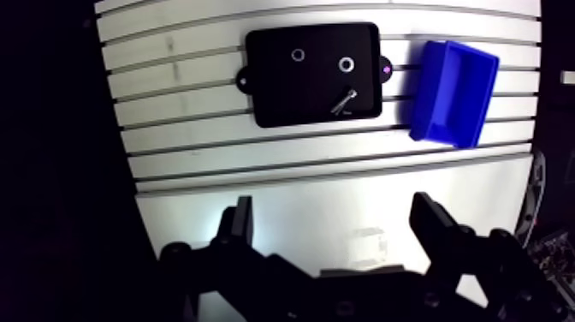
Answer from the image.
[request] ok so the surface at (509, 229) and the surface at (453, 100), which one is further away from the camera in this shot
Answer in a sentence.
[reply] Ranking the surface at (509, 229) and the surface at (453, 100) by depth, the farther comes out as the surface at (509, 229).
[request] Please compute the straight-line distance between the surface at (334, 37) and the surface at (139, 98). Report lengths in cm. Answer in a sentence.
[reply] A string stretched from the surface at (334, 37) to the surface at (139, 98) would measure 32.7 cm.
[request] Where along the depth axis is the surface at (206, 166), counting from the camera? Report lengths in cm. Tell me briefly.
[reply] The depth at the surface at (206, 166) is 55.0 cm.
